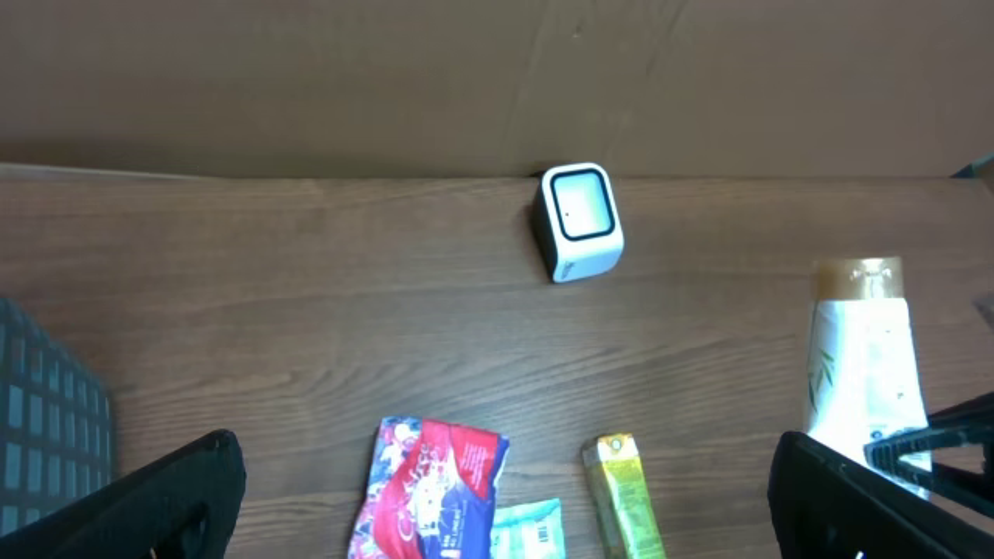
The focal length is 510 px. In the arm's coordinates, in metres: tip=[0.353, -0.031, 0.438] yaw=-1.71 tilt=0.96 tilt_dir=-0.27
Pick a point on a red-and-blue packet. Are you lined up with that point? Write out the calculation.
Red-and-blue packet: pixel (426, 514)
Where the gripper would land if it went straight down: (409, 529)
Gap right in the image ≈ 0.013 m
Gap up in the image ≈ 0.012 m
Image right, in the arm's axes = (cos(yaw), sin(yaw)) = (cos(-1.71), sin(-1.71)) = (-0.139, -0.990)
Image up, in the arm's axes = (-sin(yaw), cos(yaw)) = (0.990, -0.139)
Move = gap right × image right + gap up × image up = 0.013 × (-0.139, -0.990) + 0.012 × (0.990, -0.139) = (0.010, -0.015) m
Goal = tip + move = (0.353, -0.031) + (0.010, -0.015) = (0.363, -0.046) m
Distance to move = √(0.010² + (-0.015)²) = 0.018 m
Lined up (within 0.02 m)? 0.018 < 0.02, so yes
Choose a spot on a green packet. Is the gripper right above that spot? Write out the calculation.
Green packet: pixel (623, 502)
Where the gripper would land if it went straight down: (409, 529)
Gap right in the image ≈ 0.200 m
Gap up in the image ≈ 0.027 m
Image right, in the arm's axes = (cos(yaw), sin(yaw)) = (cos(-1.71), sin(-1.71)) = (-0.139, -0.990)
Image up, in the arm's axes = (-sin(yaw), cos(yaw)) = (0.990, -0.139)
Move = gap right × image right + gap up × image up = 0.200 × (-0.139, -0.990) + 0.027 × (0.990, -0.139) = (-0.001, -0.202) m
Goal = tip + move = (0.353, -0.031) + (-0.001, -0.202) = (0.352, -0.233) m
Distance to move = √((-0.001)² + (-0.202)²) = 0.202 m
Lined up (within 0.02 m)? 0.202 ≥ 0.02, so no
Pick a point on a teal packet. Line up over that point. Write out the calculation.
Teal packet: pixel (525, 533)
Where the gripper would land if it went straight down: (409, 529)
Gap right in the image ≈ 0.112 m
Gap up in the image ≈ 0.000 m
Image right, in the arm's axes = (cos(yaw), sin(yaw)) = (cos(-1.71), sin(-1.71)) = (-0.139, -0.990)
Image up, in the arm's axes = (-sin(yaw), cos(yaw)) = (0.990, -0.139)
Move = gap right × image right + gap up × image up = 0.112 × (-0.139, -0.990) + 0.000 × (0.990, -0.139) = (-0.016, -0.111) m
Goal = tip + move = (0.353, -0.031) + (-0.016, -0.111) = (0.337, -0.142) m
Distance to move = √((-0.016)² + (-0.111)²) = 0.112 m
Lined up before the move (within 0.02 m)? 0.112 ≥ 0.02, so no
